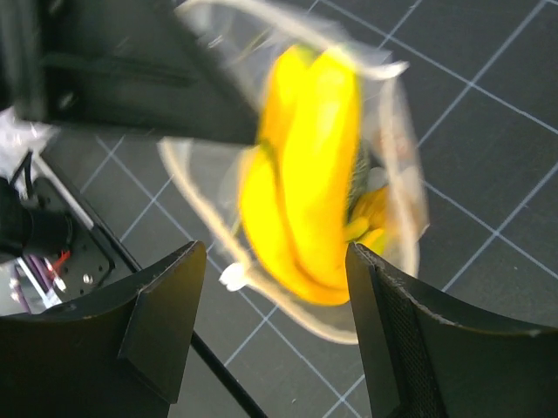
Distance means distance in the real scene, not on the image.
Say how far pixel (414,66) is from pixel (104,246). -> Around 43.4 centimetres, point to point.
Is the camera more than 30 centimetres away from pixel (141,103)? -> no
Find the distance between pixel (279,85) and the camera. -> Estimated at 16.5 centimetres.
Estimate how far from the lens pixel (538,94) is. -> The camera is 32.2 centimetres from pixel (538,94).
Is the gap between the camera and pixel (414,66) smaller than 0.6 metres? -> yes
